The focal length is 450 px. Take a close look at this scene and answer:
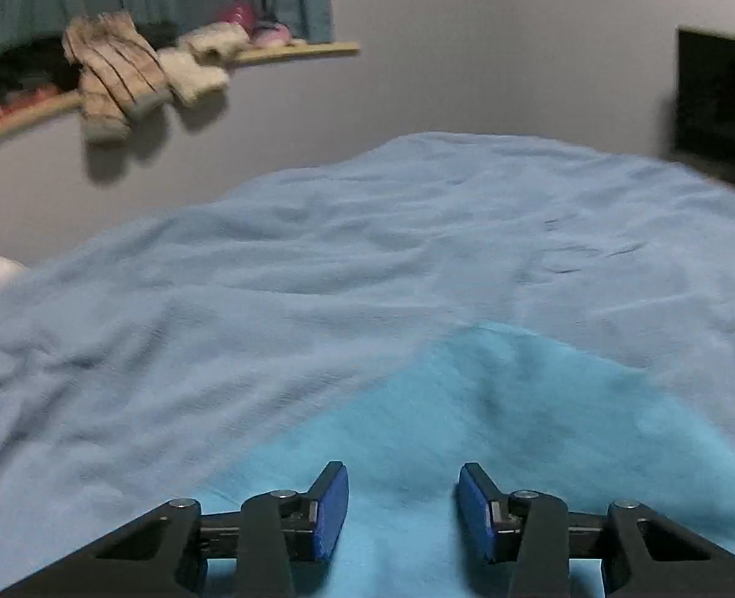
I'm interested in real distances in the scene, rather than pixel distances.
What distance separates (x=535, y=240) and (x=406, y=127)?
5.656 feet

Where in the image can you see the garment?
(522, 430)

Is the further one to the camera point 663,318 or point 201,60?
point 201,60

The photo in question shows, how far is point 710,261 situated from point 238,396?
47.7 cm

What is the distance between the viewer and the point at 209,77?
1442mm

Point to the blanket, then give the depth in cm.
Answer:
(274,305), 39.5 cm

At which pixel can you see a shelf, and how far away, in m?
(58,106), 1.277 m

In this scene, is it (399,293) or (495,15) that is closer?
(399,293)

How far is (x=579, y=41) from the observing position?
1570 millimetres

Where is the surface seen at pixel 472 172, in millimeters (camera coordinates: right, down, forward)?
(171, -214, 744)

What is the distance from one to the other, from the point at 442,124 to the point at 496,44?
0.488m

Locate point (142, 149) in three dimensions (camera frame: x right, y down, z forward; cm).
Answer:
(-82.5, -57.1, 151.3)

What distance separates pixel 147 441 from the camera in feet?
0.946

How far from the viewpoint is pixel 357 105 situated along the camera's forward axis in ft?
6.209

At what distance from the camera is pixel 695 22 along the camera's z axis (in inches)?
44.60

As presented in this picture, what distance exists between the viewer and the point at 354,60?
5.949 ft

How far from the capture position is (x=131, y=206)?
1.564 meters

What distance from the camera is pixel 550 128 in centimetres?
184.1

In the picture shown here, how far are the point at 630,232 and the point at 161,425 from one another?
514 millimetres

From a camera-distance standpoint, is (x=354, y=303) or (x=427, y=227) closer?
(x=354, y=303)
